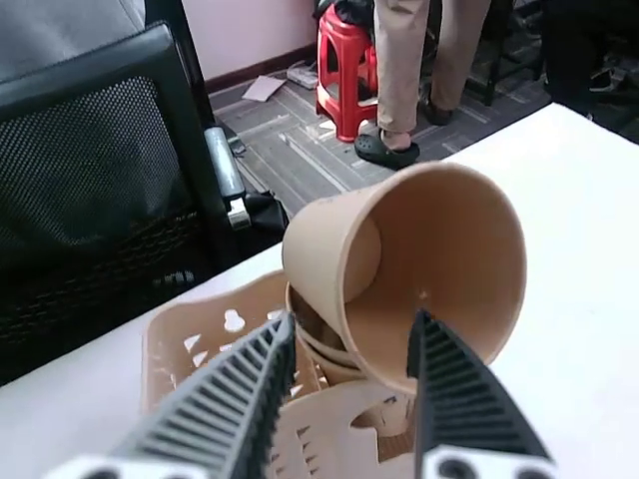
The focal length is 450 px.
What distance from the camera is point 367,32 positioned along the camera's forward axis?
1.624 metres

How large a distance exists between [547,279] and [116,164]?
0.489 metres

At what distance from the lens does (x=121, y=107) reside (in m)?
0.471

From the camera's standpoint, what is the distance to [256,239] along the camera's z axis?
2.327 feet

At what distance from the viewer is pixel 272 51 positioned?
2230 millimetres

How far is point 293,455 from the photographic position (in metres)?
0.208

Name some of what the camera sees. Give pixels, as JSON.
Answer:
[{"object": "tilted paper cup", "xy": [420, 268]}]

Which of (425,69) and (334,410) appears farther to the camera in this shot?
(425,69)

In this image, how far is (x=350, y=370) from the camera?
0.189 metres

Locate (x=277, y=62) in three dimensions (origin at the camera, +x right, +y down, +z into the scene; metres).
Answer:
(-0.221, -0.896, 2.281)

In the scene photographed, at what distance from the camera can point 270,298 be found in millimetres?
259

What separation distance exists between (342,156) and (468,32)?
1.997 feet

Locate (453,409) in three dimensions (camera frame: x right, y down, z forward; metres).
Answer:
(0.027, 0.034, 0.092)

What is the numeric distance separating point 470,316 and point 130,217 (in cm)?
55.3

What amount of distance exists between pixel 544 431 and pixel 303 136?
167.7 cm

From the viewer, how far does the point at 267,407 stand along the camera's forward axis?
99 millimetres

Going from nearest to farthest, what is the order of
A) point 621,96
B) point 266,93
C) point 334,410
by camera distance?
point 334,410, point 621,96, point 266,93

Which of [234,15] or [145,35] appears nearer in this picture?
[145,35]
